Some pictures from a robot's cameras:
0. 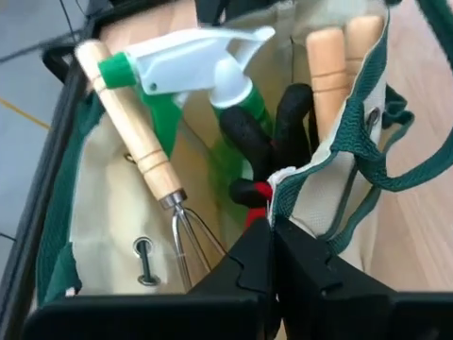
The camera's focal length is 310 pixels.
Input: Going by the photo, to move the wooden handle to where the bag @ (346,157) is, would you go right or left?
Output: Right.
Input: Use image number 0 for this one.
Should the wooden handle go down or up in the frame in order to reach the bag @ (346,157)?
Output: Down.
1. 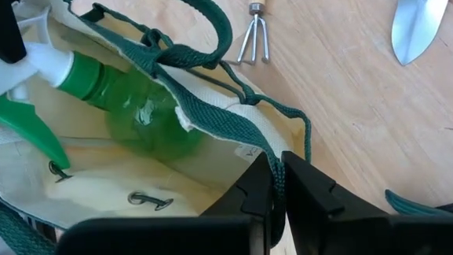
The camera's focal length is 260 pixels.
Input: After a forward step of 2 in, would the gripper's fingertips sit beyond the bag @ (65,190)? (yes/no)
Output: Yes.
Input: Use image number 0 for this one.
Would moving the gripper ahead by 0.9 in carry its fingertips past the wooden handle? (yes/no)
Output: No.
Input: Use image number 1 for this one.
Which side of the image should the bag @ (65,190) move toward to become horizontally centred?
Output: Right.
